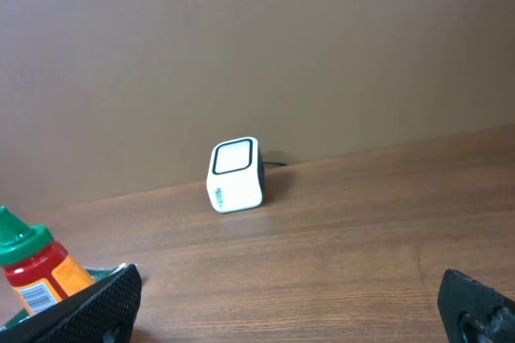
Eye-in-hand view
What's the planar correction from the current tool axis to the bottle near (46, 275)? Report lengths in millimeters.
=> Move the gripper 208 mm to the left and 119 mm down.
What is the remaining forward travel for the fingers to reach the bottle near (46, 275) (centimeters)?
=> 12.7 cm along the approach axis.
